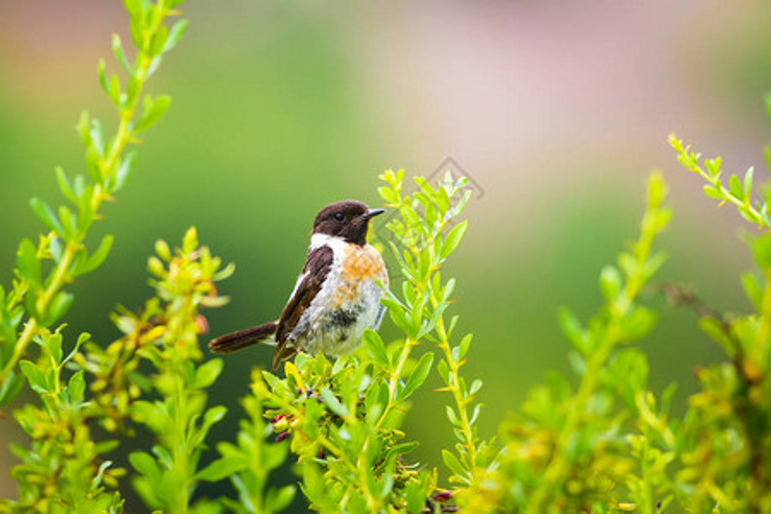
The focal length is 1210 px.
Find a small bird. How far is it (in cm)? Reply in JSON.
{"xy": [326, 292], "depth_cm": 60.7}
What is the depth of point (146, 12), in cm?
32.2
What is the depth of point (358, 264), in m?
0.61
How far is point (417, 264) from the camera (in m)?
0.35
